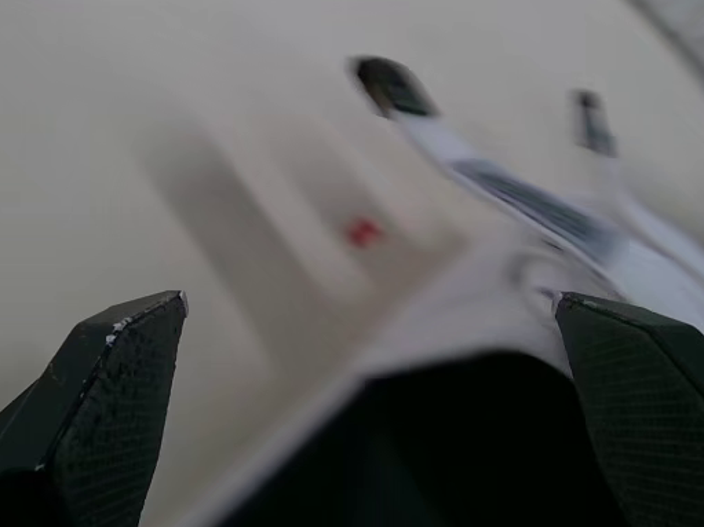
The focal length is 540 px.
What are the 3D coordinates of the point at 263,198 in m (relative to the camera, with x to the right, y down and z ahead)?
(-0.032, -0.023, 0.193)

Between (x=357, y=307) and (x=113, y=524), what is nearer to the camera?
(x=113, y=524)

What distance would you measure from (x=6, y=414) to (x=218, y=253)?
0.379 feet

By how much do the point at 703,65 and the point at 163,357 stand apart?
431 millimetres

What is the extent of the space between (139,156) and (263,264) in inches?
2.26

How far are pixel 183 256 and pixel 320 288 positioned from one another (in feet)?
0.148

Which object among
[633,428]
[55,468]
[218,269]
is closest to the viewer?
[55,468]

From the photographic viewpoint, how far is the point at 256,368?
151 millimetres

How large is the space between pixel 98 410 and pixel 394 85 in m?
0.109

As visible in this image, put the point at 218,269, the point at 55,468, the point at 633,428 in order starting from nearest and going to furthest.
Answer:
1. the point at 55,468
2. the point at 633,428
3. the point at 218,269

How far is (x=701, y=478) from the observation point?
6.4cm

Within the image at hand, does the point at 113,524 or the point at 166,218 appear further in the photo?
the point at 166,218

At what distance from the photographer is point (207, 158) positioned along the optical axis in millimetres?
192

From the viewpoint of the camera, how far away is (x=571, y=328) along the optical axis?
0.100 metres

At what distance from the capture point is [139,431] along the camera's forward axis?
0.077 meters

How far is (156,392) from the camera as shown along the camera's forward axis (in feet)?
0.276

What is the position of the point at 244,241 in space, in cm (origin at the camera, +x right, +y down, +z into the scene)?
(-3.6, -0.7, 18.0)

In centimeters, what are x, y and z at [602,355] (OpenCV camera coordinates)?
(4.0, 1.5, 8.7)

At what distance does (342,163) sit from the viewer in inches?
8.50

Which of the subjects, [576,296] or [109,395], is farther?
[576,296]

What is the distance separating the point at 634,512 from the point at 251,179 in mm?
154

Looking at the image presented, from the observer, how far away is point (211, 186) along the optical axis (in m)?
0.187

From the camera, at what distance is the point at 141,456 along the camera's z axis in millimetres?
77
